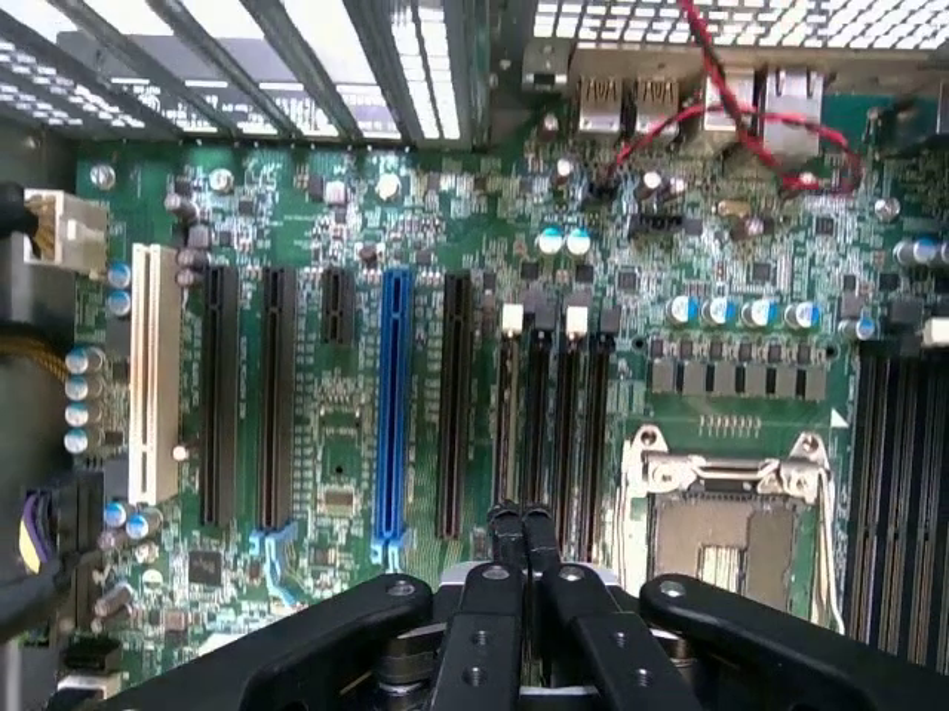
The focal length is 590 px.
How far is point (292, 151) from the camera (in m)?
0.199
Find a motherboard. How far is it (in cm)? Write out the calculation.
Location: (353, 348)
Opposite edges: (66, 417), (859, 362)
Size in the image = sqrt((859 - 66)^2 + (417 - 362)^2) = 795 px
Physical size: about 27.1 cm
Depth = focal length * physical size / size in the image = 590 * 27.1 / 795 = 20.1 cm
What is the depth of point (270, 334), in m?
0.193
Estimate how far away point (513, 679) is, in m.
0.075
